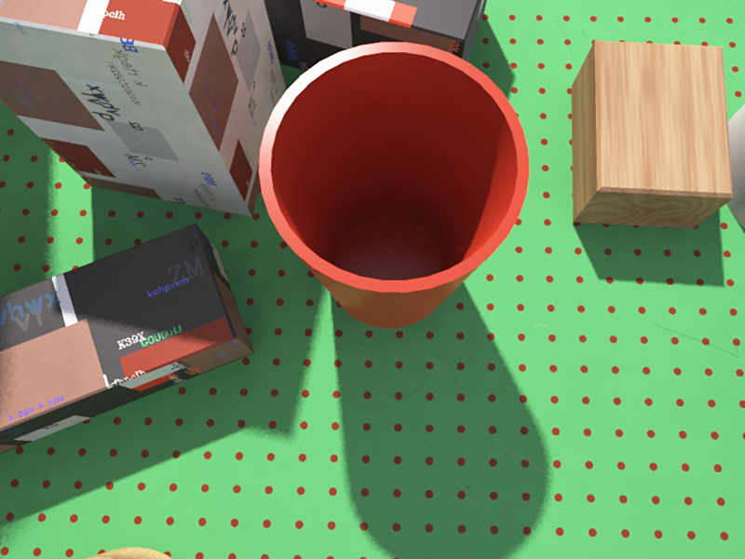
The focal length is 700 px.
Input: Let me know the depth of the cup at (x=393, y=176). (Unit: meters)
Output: 0.253m
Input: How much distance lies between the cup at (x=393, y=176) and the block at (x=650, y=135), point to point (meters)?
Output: 0.094m
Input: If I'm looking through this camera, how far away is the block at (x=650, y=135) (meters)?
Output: 0.255m
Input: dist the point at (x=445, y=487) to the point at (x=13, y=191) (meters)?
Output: 0.211m
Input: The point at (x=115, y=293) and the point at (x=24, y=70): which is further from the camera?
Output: the point at (x=115, y=293)
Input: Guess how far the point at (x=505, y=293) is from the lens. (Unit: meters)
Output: 0.278m
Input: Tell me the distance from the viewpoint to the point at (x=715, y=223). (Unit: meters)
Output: 0.284m
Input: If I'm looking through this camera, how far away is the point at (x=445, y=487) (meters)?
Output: 0.259m
